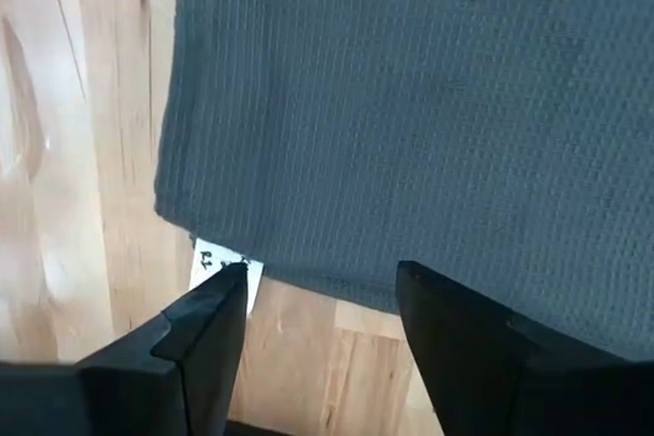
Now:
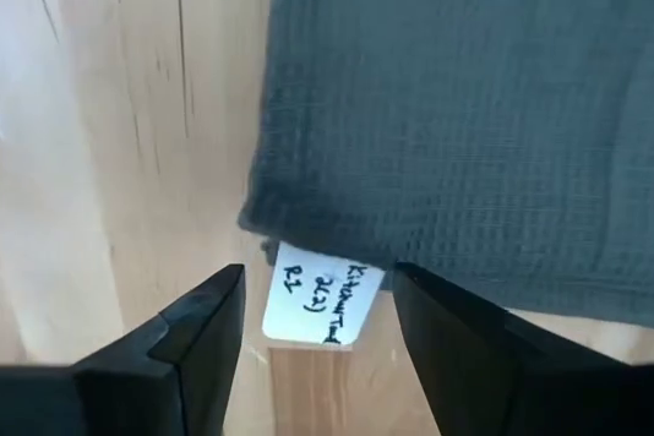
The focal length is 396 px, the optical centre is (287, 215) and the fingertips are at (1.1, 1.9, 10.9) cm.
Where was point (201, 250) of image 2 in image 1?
[154, 231]
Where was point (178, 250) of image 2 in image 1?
[141, 229]
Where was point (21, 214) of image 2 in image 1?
[54, 198]
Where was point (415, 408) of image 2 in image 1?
[297, 370]
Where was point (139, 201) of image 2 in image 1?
[121, 196]
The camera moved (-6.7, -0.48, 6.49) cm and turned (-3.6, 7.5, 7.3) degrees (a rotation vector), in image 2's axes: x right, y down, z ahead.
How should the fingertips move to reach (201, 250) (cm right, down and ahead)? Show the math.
Match in image 1: (154, 231)
Lens distortion: small
Corrected for the turn = (154, 231) rotated by (3.6, -7.5, -7.3) degrees = (96, 227)
Shift in x = 96 - 201 = -105 px
Pixels from centre = 96 - 287 = -191 px
Depth = (focal length * move right - pixels from centre * move ahead) / shift = (396 * (-6.7) - (-191) * 6.49) / (-105) = (-2653.2 - (-1239.59)) / (-105) = -1413.61 / (-105) = 13.5 cm
Right of the camera = (x - centre x) * depth / focal length = (201 - 287) * 13.5 / 396 = -2.9 cm
Down from the camera = (y - centre y) * depth / focal length = (250 - 215) * 13.5 / 396 = 1.2 cm
Offset = (right, down, depth) - fingertips = (-2.9, 1.2, 13.5) - (1.1, 1.9, 10.9) = (-4.0, -0.7, 2.6) cm
If I closed now, would that point be between the fingertips? no
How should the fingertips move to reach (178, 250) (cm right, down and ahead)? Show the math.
Match in image 1: (141, 229)
Lens distortion: small
Corrected for the turn = (141, 229) rotated by (3.6, -7.5, -7.3) degrees = (81, 227)
Shift in x = 81 - 178 = -97 px
Pixels from centre = 81 - 287 = -206 px
Depth = (focal length * move right - pixels from centre * move ahead) / shift = (396 * (-6.7) - (-206) * 6.49) / (-97) = (-2653.2 - (-1336.94)) / (-97) = -1316.26 / (-97) = 13.6 cm
Right of the camera = (x - centre x) * depth / focal length = (178 - 287) * 13.6 / 396 = -3.7 cm
Down from the camera = (y - centre y) * depth / focal length = (250 - 215) * 13.6 / 396 = 1.2 cm
Offset = (right, down, depth) - fingertips = (-3.7, 1.2, 13.6) - (1.1, 1.9, 10.9) = (-4.8, -0.7, 2.7) cm
If I closed now, would that point be between the fingertips? no
